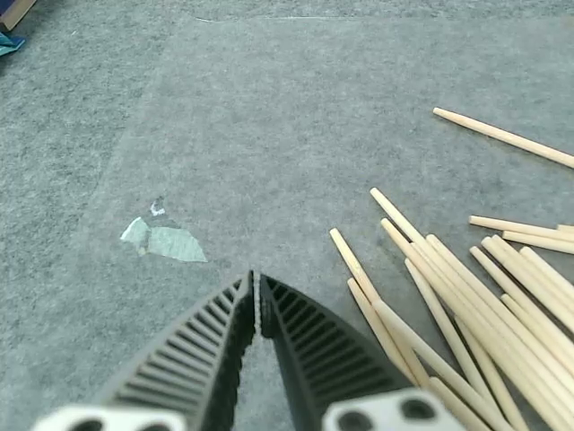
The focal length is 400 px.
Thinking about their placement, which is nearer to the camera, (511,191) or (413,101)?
(511,191)

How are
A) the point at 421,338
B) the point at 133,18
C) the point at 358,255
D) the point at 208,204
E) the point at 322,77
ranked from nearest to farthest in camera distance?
1. the point at 421,338
2. the point at 358,255
3. the point at 208,204
4. the point at 322,77
5. the point at 133,18

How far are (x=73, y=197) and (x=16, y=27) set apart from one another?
8.96 inches

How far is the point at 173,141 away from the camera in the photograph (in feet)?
0.897

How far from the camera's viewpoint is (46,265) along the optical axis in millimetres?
232

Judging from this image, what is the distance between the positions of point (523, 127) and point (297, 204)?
0.147m

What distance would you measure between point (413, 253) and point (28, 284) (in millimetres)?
211

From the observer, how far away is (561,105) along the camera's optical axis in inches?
10.01

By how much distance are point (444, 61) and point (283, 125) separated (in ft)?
0.408

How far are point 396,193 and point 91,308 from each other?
0.178m

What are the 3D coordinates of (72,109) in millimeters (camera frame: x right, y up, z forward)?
(-159, 79, 303)

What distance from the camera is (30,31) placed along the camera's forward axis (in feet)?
1.206

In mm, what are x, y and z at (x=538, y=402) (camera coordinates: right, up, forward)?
(104, -77, 166)

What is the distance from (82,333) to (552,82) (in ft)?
1.053

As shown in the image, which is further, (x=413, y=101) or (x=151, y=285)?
(x=413, y=101)

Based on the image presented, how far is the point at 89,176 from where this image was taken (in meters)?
0.265

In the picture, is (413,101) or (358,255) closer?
(358,255)

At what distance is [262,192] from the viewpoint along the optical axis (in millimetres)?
243

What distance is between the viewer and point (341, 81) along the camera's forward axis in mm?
288

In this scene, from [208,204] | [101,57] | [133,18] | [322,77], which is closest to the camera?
[208,204]

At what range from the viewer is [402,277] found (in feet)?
0.675

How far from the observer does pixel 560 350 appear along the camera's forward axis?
0.174 meters

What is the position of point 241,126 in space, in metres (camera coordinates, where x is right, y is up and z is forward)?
(-0.030, 0.061, 0.274)
